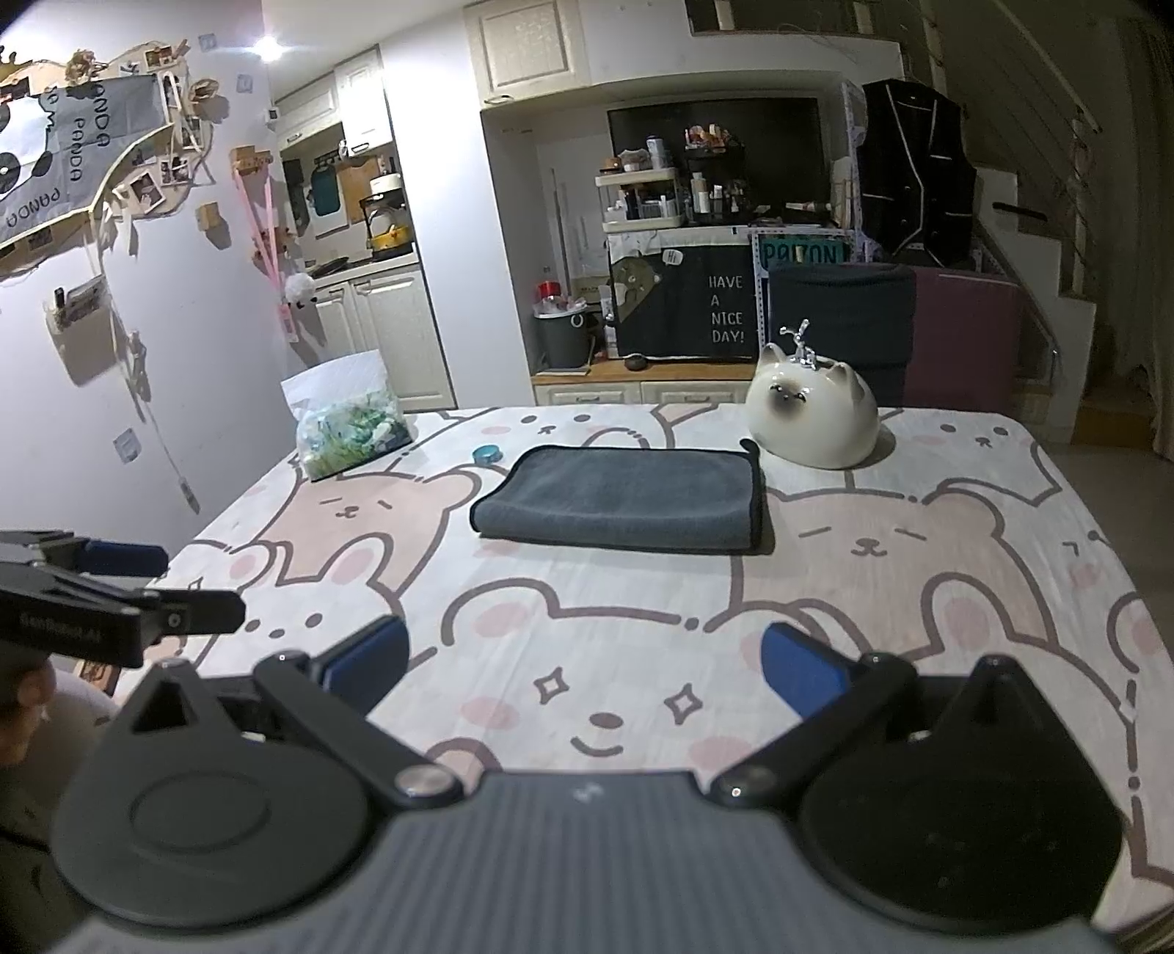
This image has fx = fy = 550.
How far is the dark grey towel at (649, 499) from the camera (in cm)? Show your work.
True size ≈ 30.4 cm
Edge pixels: (475, 504), (762, 496)
Size in pixels = √((762 - 475)² + (504 - 496)²) = 287 px
Distance = focal length × true size / size in pixels = 550 × 30.4 / 287 = 58.3 cm
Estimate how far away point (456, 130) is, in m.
1.882
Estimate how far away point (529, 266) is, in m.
2.367
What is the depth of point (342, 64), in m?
1.779
